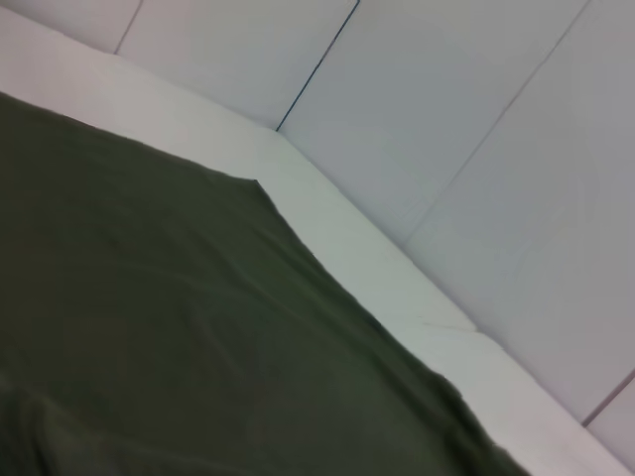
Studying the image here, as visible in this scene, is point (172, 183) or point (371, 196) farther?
point (371, 196)

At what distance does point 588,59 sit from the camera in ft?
2.93

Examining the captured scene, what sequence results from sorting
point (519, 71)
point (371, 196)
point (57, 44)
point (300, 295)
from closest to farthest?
point (300, 295) → point (57, 44) → point (519, 71) → point (371, 196)

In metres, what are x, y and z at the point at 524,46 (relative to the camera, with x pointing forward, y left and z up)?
(0.957, -0.333, 0.308)

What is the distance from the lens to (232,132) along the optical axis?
3.291ft

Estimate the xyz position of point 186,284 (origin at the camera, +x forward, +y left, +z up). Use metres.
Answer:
(0.474, 0.098, -0.033)

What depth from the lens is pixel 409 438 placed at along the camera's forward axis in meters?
0.47

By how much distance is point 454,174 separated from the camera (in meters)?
1.00

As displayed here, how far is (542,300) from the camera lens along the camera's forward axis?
88.6 centimetres

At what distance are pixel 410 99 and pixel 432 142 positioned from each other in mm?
95

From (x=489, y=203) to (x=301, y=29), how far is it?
478mm

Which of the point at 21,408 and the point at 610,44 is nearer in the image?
the point at 21,408

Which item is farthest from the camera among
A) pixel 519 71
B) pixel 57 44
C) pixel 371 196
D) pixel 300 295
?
pixel 371 196

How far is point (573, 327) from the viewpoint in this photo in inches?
33.57

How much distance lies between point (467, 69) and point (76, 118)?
650 millimetres

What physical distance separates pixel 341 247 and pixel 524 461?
355 mm

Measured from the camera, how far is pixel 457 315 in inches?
35.52

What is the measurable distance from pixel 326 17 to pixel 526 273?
60.0 cm

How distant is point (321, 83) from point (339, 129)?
0.353 ft

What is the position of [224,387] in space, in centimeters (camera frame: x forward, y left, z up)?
(39.0, 5.6, -9.3)

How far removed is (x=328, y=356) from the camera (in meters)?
0.52

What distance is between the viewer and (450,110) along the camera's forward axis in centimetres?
102.2
